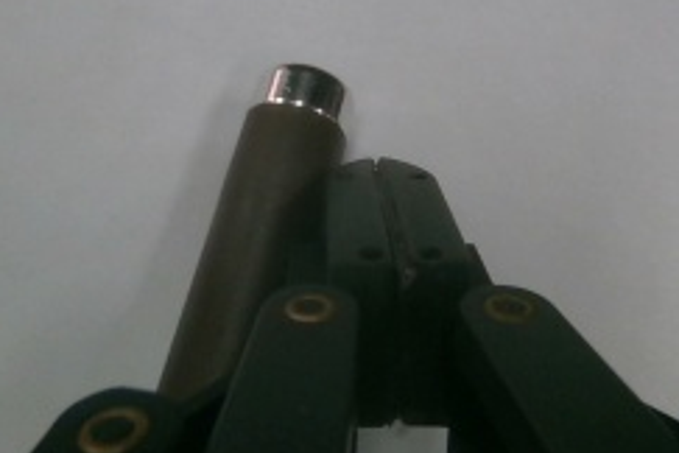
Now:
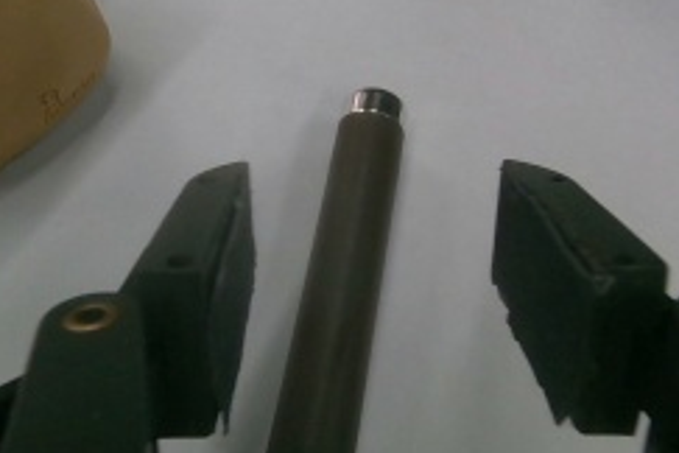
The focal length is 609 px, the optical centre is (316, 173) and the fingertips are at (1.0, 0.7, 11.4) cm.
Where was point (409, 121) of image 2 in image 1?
[353, 118]
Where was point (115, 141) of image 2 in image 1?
out of view
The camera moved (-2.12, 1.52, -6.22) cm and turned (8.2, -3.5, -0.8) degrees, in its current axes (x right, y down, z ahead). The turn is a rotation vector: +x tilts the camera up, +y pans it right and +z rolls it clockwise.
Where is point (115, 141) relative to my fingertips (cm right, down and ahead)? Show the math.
Same point in image 1: out of view, so can't triangulate
Depth by eye ≈ 17.4 cm
Right of the camera = (x - centre x) · depth / focal length = (115 - 316) · 17.4 / 609 = -5.7 cm
Down from the camera = (y - centre y) · depth / focal length = (141 - 173) · 17.4 / 609 = -0.9 cm
From the fingertips = (right, down, depth) - fingertips = (-5.7, -0.9, 17.4) - (1.0, 0.7, 11.4) = (-6.7, -1.6, 6.0) cm
Would closing now pinch that exact spot? no
